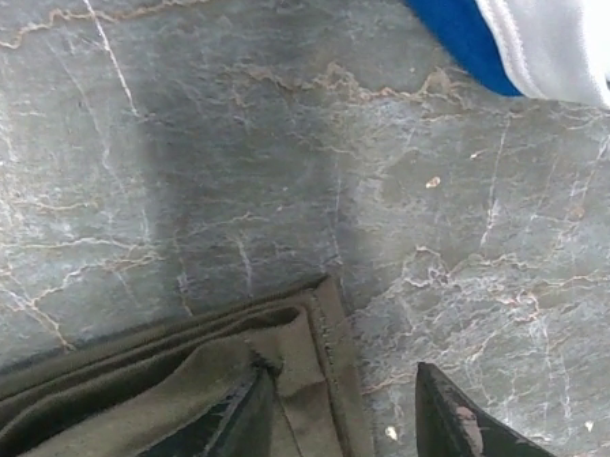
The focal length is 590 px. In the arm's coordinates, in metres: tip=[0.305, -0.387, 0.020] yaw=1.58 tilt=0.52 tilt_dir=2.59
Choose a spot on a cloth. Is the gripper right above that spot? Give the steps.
Cloth: at (37, 431)
Where the gripper would land: (335, 364)
Offset right in the image ~ -0.073 m
Offset up in the image ~ -0.005 m
Image right, in the arm's axes = (cos(yaw), sin(yaw)) = (cos(1.58), sin(1.58)) = (-0.009, 1.000)
Image up, in the arm's axes = (-sin(yaw), cos(yaw)) = (-1.000, -0.009)
Move = offset right * image right + offset up * image up = -0.073 * (-0.009, 1.000) + (-0.005) * (-1.000, -0.009) = (0.006, -0.073) m
Goal = tip + move = (0.305, -0.387) + (0.006, -0.073) = (0.311, -0.460) m
Distance to move = sqrt(0.006**2 + (-0.073)**2) = 0.073 m
Lined up (within 0.02 m)? 0.073 >= 0.02, so no
